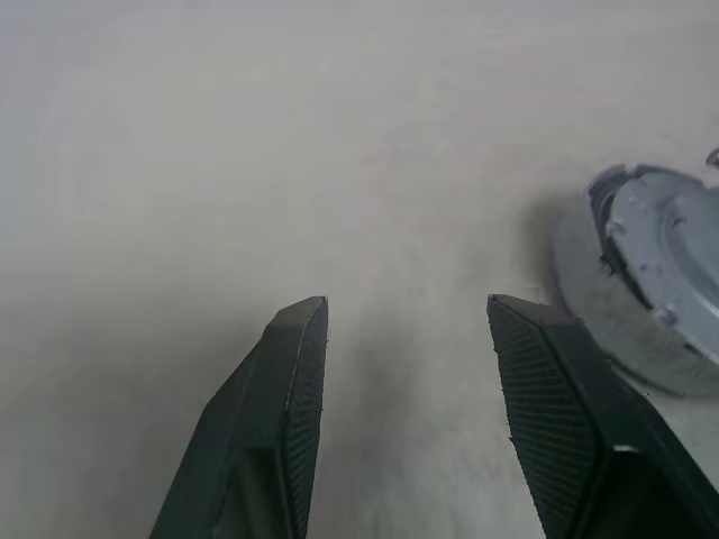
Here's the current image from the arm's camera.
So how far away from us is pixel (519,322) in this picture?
roughly 3.2 in
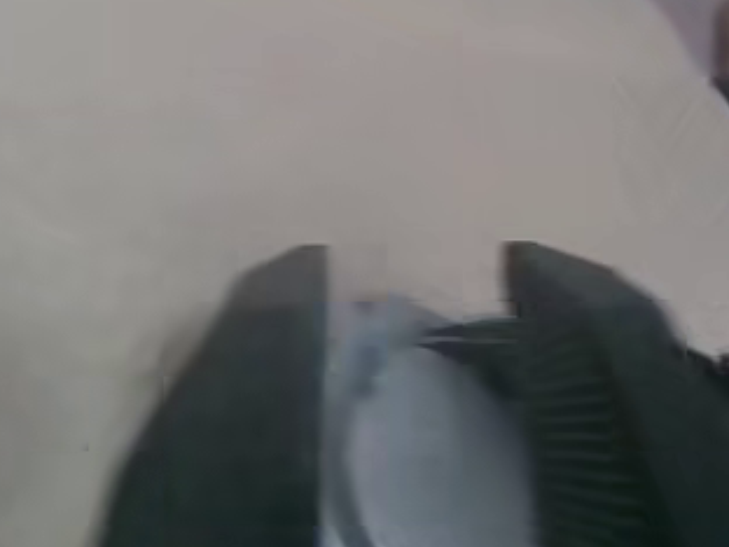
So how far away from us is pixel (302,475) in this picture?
roughly 2.6 in
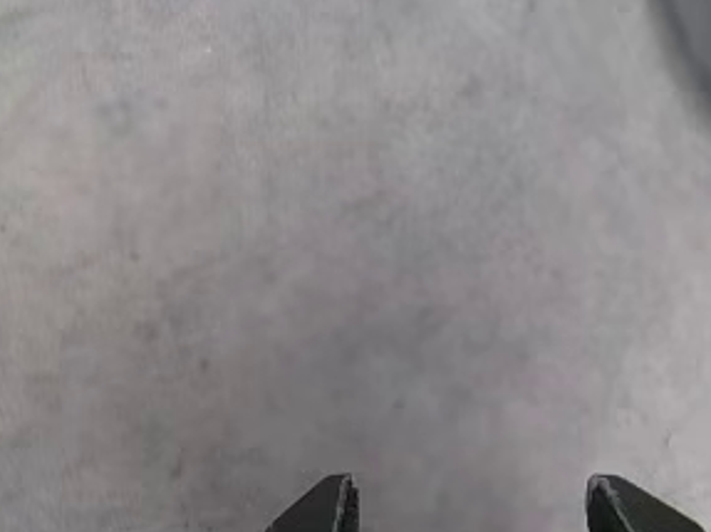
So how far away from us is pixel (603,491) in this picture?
roughly 3.6 in
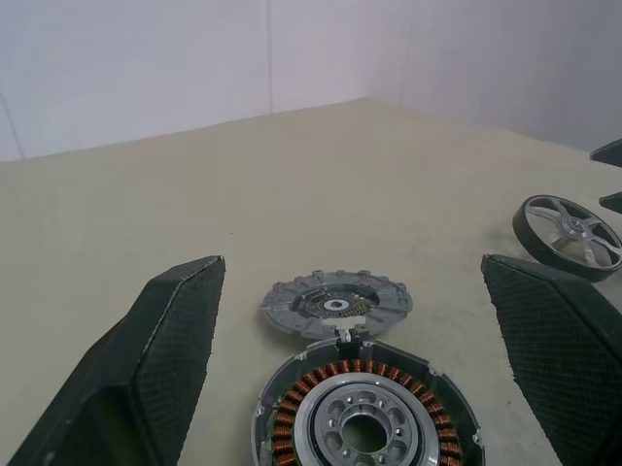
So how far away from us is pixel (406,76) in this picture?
roughly 32.7 in
